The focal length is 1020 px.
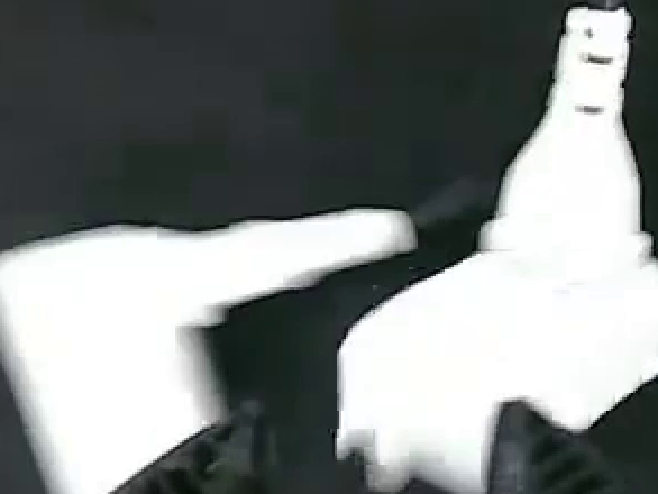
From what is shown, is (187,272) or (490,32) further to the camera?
(490,32)

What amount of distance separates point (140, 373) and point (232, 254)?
0.02 m

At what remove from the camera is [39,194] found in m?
0.17

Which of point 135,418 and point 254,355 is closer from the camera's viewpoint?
point 135,418

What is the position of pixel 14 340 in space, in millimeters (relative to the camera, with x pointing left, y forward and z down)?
(49, 159, 15)

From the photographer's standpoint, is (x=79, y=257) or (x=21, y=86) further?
(x=21, y=86)

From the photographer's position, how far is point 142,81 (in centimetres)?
17.5

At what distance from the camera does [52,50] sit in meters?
0.17

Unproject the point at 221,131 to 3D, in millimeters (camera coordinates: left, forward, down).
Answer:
(18, 175, -20)

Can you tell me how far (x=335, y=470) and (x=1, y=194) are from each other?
0.07 m

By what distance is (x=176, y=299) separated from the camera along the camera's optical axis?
0.502ft

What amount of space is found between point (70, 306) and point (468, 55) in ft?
0.26

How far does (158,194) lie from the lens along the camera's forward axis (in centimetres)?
17.5

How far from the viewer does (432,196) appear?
6.95 inches

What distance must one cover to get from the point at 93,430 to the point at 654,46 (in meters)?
0.11

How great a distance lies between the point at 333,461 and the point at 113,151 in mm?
65

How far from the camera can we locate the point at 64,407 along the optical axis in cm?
15.6

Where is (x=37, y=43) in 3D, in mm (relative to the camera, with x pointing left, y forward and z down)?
(49, 174, -34)

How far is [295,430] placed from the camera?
0.18 meters

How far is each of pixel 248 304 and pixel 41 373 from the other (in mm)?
37

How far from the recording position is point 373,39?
0.18 metres
